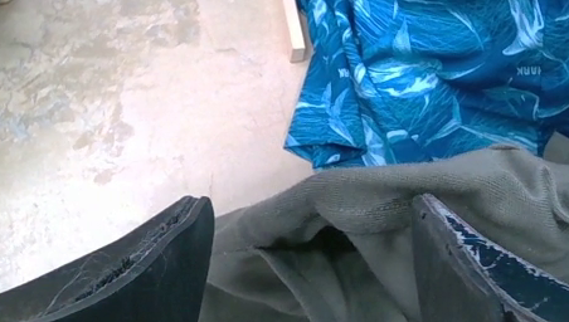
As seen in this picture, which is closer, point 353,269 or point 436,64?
point 353,269

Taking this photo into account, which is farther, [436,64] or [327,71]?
[327,71]

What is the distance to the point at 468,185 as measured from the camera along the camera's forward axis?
14.2cm

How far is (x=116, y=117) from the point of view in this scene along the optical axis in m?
0.474

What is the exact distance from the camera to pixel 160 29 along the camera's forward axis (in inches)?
20.24

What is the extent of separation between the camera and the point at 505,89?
0.390 metres

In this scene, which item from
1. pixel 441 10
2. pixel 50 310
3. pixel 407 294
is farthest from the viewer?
pixel 441 10

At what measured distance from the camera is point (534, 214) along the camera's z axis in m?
0.143

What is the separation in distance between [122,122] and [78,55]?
0.080 metres

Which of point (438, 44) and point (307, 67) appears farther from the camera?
point (307, 67)

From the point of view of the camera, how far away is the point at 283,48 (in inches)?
20.35

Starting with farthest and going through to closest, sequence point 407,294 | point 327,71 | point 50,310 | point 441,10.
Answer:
point 327,71 > point 441,10 > point 407,294 > point 50,310

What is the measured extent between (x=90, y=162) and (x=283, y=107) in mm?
167

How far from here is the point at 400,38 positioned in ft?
1.453

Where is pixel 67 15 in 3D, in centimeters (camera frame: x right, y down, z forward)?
(-20.0, -13.5, 51.1)

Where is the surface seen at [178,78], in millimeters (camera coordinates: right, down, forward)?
(-95, -75, 494)

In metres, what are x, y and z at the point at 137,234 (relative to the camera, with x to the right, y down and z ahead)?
(-0.029, 0.015, 0.115)

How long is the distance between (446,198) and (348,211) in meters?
0.028

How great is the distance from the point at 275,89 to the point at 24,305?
16.82 inches

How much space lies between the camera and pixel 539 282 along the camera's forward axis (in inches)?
3.31

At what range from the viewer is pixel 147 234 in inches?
4.47

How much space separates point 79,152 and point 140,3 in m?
0.161
